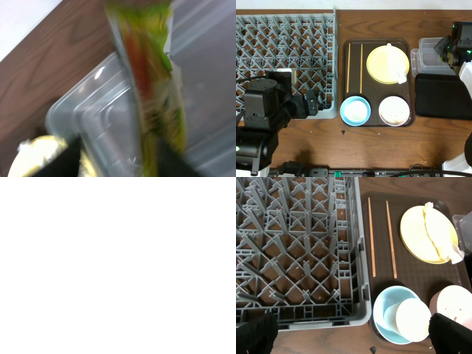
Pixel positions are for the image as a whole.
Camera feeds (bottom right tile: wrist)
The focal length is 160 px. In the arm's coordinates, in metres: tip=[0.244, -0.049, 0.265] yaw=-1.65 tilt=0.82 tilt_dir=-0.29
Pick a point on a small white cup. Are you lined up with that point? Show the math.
Small white cup: at (414, 319)
Spot straight below the gripper: (327, 321)
Error right in the image ≈ 0.162 m
Error up in the image ≈ 0.004 m
Image right, in the arm's axes = (cos(yaw), sin(yaw)) = (cos(-1.65), sin(-1.65)) = (-0.079, -0.997)
Image up, in the arm's axes = (-sin(yaw), cos(yaw)) = (0.997, -0.079)
Move = error right × image right + error up × image up = 0.162 × (-0.079, -0.997) + 0.004 × (0.997, -0.079) = (-0.009, -0.162) m
Target = tip + move = (0.244, -0.049) + (-0.009, -0.162) = (0.235, -0.211) m
Length of the move = √((-0.009)² + (-0.162)²) = 0.162 m
Lined up (within 0.02 m)? 0.162 ≥ 0.02, so no
